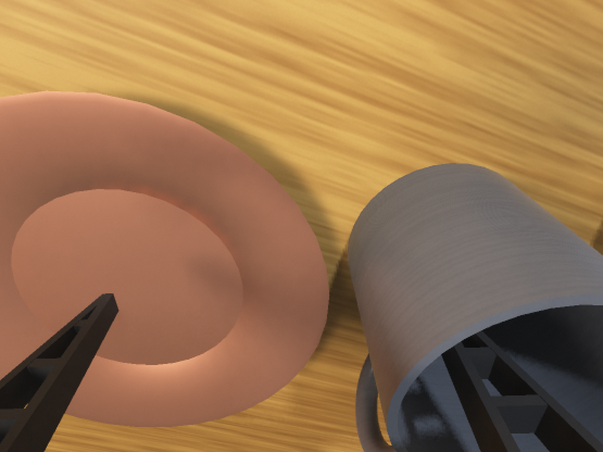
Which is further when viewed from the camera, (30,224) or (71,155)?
(30,224)

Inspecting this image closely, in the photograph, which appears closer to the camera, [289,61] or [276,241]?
[289,61]

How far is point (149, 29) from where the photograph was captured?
0.405 ft

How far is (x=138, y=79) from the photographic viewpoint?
131 mm

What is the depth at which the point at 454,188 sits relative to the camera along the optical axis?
0.133m

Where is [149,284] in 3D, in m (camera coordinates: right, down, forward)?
(-0.069, 0.027, 0.172)

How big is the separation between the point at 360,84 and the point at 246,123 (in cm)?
4.4

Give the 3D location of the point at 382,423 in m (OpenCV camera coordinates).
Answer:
(0.051, 0.124, 0.239)

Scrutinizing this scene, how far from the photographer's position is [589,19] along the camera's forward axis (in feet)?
0.414

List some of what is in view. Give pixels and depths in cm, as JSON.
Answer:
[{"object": "mug", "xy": [468, 279], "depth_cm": 9.7}, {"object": "plate", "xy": [139, 238], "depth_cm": 16.0}]

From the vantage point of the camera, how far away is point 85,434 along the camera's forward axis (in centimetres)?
23.6

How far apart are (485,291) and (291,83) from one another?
0.092 metres

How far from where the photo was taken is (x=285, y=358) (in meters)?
0.187

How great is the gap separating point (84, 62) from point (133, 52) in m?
0.017

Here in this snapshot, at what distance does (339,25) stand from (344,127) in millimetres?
34

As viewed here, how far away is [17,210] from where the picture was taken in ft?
0.489

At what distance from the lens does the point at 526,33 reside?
128 mm
